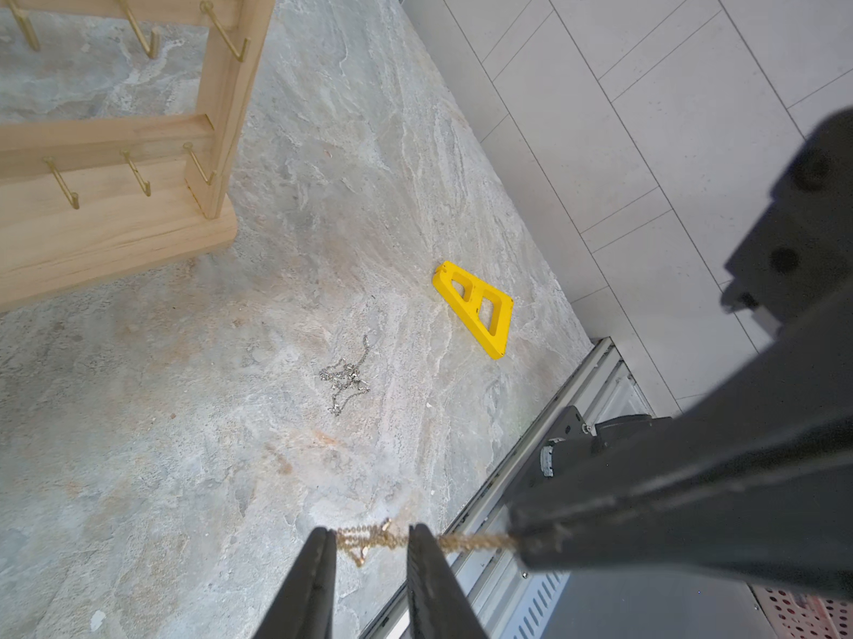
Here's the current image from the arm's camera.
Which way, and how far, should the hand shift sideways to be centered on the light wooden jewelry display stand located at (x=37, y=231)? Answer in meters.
I'd say 0.228 meters left.
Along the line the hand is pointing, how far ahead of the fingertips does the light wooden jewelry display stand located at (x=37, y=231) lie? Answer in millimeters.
Approximately 187 millimeters.
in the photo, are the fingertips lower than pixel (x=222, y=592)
No.
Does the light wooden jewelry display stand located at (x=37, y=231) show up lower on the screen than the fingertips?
No.
